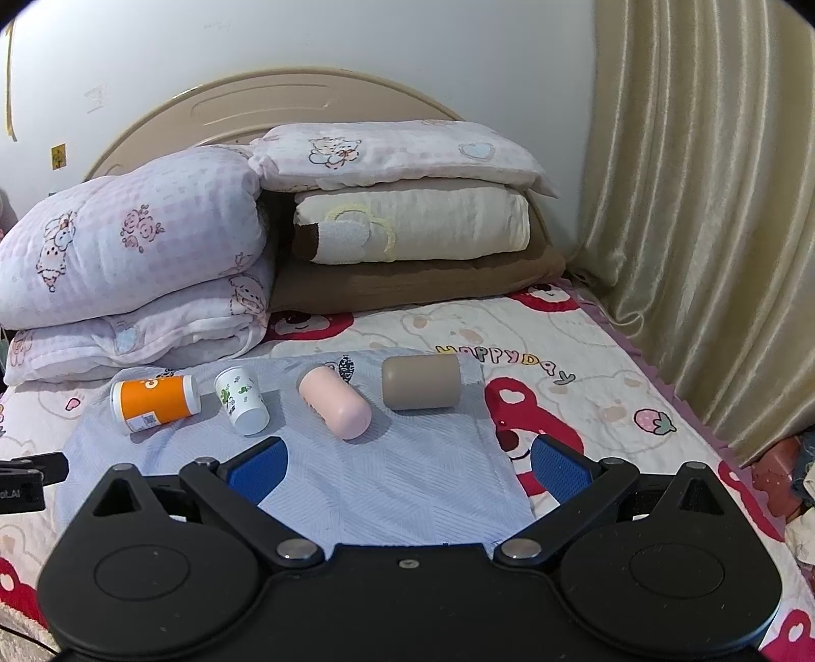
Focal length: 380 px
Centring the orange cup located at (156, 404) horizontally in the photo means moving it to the right.
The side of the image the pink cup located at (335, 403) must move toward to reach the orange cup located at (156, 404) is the left.
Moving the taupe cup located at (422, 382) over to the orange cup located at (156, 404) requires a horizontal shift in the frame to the left.
